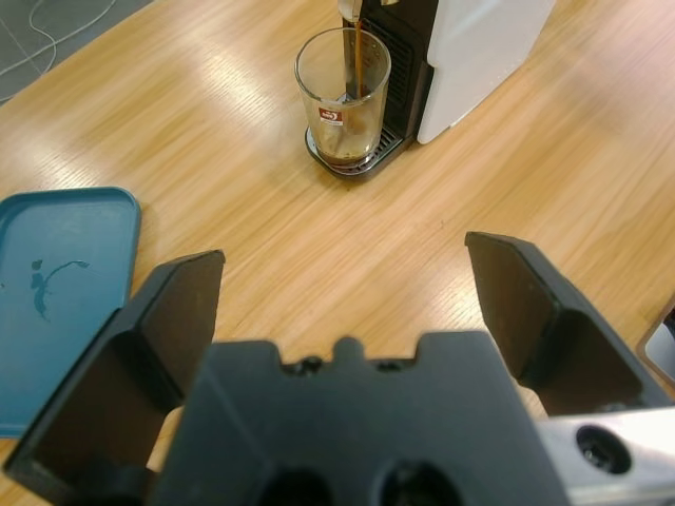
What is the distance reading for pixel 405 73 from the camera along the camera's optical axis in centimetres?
25.0

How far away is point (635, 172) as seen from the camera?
1.051 ft

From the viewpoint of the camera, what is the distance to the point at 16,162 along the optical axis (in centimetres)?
34.8

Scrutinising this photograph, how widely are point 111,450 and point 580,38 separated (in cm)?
56.3

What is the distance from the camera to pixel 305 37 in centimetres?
38.4

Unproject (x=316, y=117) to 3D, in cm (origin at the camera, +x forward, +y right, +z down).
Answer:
(25.2, -2.2, -12.5)

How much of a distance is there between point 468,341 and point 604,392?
0.035 metres

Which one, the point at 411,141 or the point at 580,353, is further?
the point at 411,141

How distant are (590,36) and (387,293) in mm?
416

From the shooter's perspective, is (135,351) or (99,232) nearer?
(135,351)

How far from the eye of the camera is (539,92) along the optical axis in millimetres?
352

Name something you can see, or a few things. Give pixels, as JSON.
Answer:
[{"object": "glass", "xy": [343, 100]}]

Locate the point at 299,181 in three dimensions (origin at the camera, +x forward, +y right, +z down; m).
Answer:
(0.330, -0.048, -0.097)

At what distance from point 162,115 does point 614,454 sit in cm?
45.1

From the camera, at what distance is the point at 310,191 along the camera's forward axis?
327mm

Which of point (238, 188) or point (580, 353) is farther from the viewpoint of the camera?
point (238, 188)

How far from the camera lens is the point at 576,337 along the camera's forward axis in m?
0.072

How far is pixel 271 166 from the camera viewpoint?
337mm
